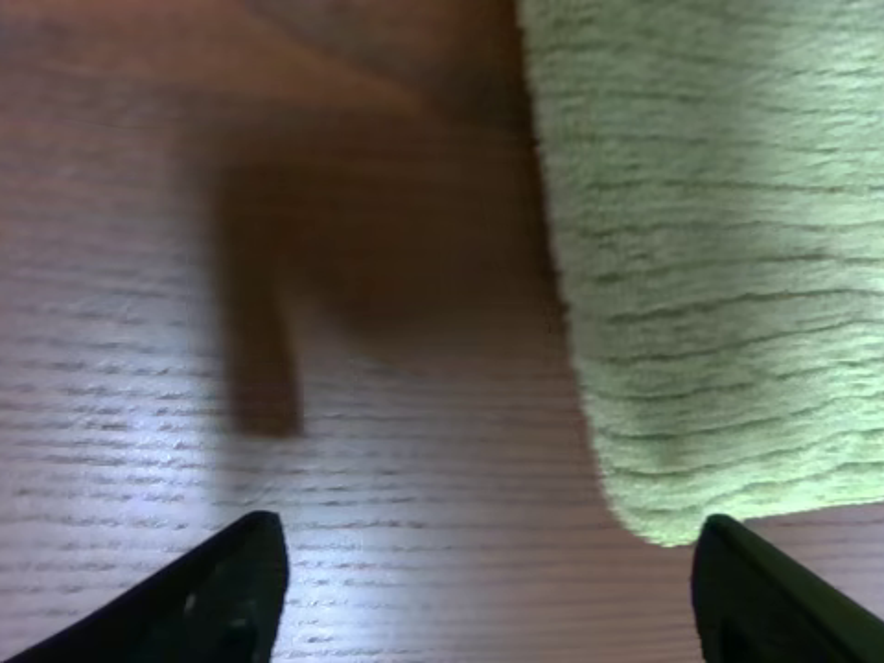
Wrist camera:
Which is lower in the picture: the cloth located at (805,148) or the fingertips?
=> In the picture, the fingertips appear lower than the cloth located at (805,148).
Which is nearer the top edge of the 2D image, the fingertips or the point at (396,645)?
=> The fingertips are nearer the top of the 2D image than the point at (396,645).
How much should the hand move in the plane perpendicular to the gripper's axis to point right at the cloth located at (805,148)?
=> I'd say 2.6 inches right and 2.1 inches up.
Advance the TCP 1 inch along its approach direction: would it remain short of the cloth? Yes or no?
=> Yes
